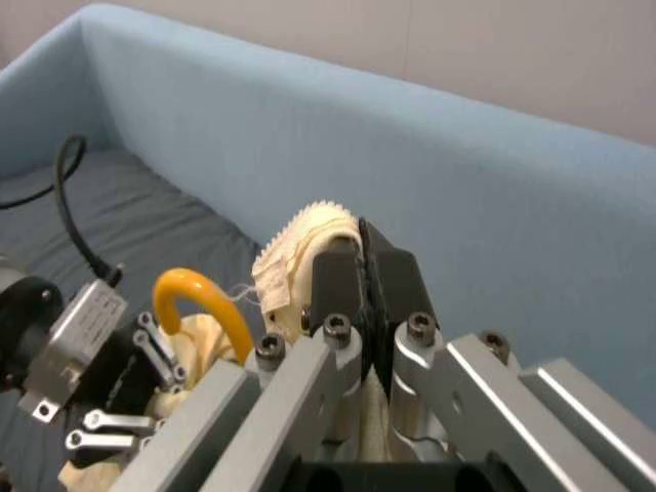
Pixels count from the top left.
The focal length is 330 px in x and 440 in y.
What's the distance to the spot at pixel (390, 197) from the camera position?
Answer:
0.641 meters
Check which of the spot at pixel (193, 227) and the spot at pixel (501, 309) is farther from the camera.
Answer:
the spot at pixel (193, 227)
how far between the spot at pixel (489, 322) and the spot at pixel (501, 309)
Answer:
0.033 meters
